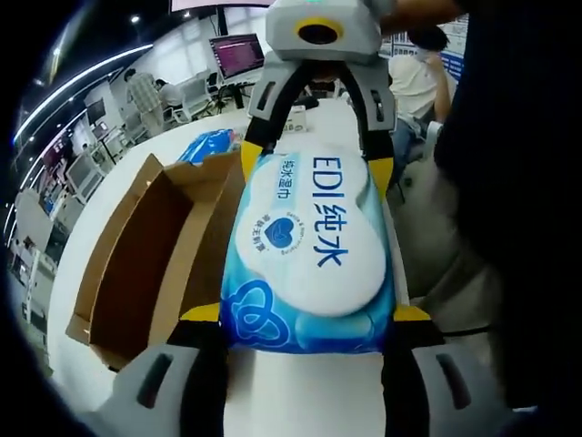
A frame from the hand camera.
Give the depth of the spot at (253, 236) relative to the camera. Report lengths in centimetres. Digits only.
9.3
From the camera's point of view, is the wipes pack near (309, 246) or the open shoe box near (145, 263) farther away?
open shoe box
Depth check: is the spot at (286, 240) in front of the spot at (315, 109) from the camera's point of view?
Yes.
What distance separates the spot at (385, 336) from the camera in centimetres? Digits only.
7.5
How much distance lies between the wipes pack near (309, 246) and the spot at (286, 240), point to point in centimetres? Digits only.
1.1
